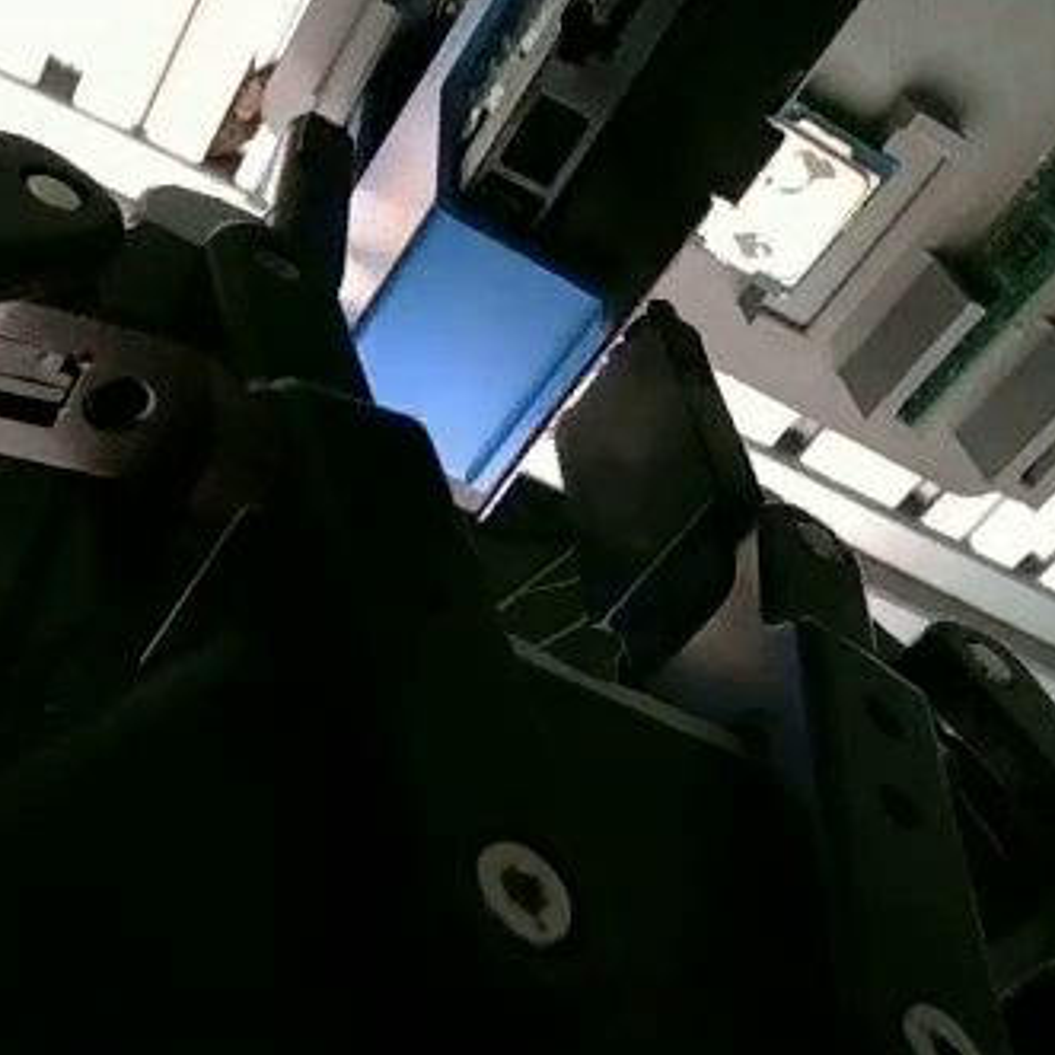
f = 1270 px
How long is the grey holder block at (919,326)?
Approx. 33 millimeters
